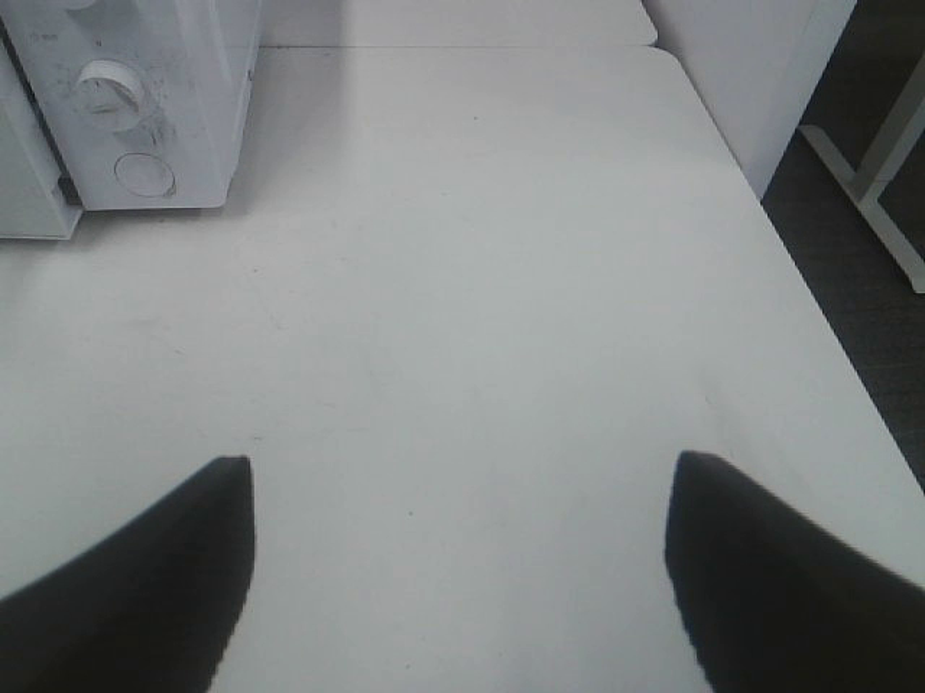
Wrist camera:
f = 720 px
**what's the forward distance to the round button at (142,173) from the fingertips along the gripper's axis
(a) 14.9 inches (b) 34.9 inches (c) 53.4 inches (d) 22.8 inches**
a

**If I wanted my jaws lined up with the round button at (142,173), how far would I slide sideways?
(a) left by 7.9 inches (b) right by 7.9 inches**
a

